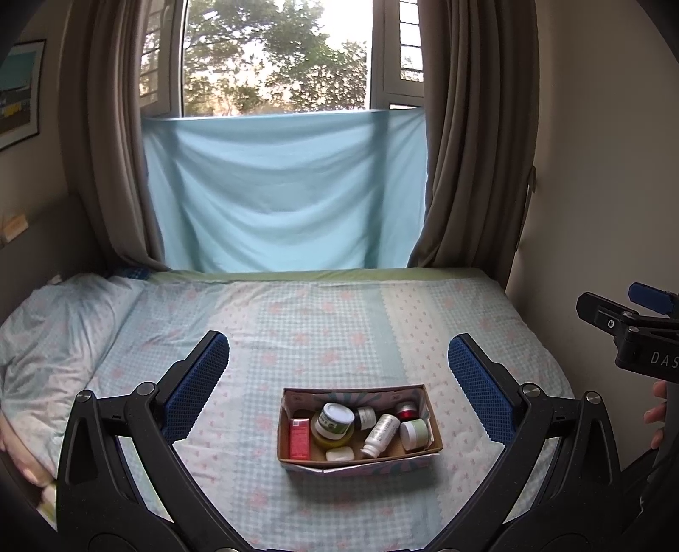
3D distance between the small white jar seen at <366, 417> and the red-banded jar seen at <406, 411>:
3.7 inches
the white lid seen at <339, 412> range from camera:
18.8 inches
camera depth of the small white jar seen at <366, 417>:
19.3 inches
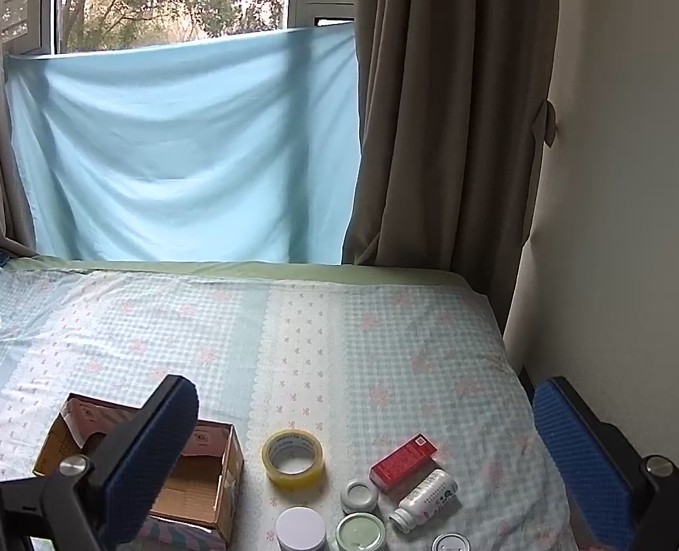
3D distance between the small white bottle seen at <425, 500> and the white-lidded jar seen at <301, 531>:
7.0 inches
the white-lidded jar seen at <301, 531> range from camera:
17.6 inches
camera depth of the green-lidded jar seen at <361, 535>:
17.9 inches
